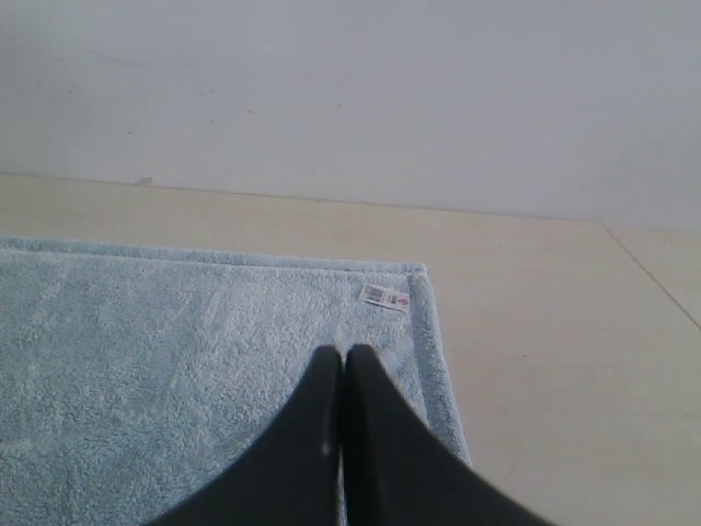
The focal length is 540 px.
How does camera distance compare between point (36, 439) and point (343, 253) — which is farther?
point (343, 253)

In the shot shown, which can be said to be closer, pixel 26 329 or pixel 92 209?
pixel 26 329

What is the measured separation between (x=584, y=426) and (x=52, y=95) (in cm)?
62.0

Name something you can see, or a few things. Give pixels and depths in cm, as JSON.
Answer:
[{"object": "tag", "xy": [383, 296], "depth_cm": 51.5}, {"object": "towel", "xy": [164, 352], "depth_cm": 41.5}]

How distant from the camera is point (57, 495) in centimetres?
30.3

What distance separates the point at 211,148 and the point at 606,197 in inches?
19.66

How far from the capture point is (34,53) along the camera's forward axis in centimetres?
58.0

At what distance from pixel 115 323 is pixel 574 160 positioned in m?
0.55

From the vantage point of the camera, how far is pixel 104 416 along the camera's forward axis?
352 mm

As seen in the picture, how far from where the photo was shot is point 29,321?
42.6cm

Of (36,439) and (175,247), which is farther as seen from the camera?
(175,247)

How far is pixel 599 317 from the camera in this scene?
52.0 centimetres

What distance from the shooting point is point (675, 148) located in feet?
2.15

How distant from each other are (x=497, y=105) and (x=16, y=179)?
58.9 centimetres

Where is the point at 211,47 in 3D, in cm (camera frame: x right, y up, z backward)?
(-14.7, 21.3, -58.5)

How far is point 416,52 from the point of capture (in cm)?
59.3

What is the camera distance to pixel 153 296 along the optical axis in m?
0.48

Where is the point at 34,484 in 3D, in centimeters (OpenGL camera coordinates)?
(-17.7, -13.5, -30.7)
